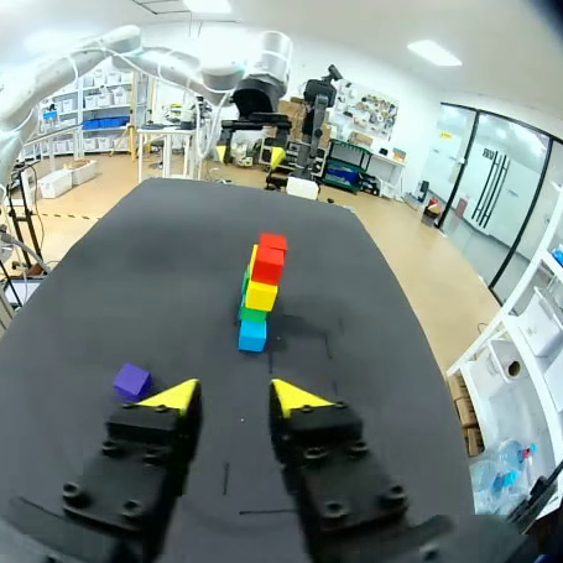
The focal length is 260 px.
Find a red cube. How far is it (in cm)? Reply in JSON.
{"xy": [267, 269], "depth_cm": 27.7}
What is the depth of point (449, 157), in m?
3.13
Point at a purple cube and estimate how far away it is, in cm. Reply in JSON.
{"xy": [133, 380], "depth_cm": 23.3}
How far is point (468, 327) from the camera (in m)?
1.64
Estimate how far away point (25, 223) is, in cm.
181.2
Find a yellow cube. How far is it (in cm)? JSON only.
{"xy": [262, 293], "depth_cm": 28.8}
